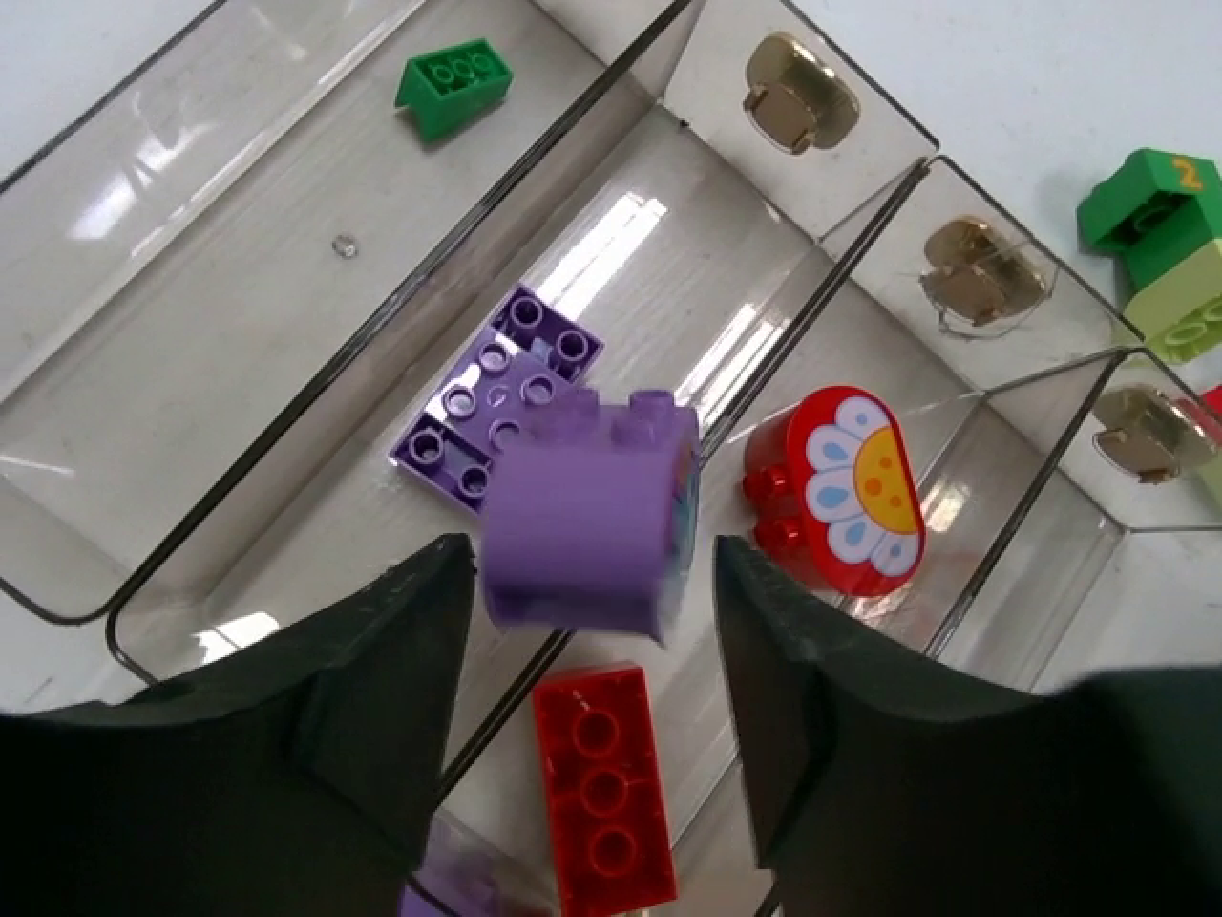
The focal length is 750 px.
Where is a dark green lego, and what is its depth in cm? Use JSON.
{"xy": [447, 85], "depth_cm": 22.6}
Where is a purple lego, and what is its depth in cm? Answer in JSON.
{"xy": [592, 497], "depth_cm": 12.8}
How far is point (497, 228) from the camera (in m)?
0.22
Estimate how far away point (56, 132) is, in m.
0.22
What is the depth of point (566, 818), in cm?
20.3
